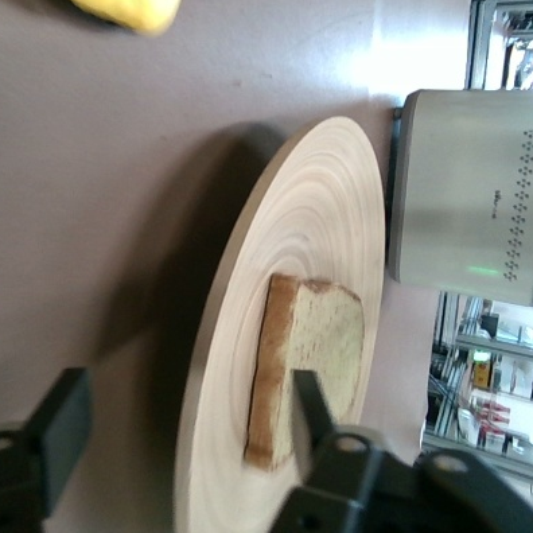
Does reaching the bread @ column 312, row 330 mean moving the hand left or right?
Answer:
right
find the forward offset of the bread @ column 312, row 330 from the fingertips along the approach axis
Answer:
around 11.8 centimeters
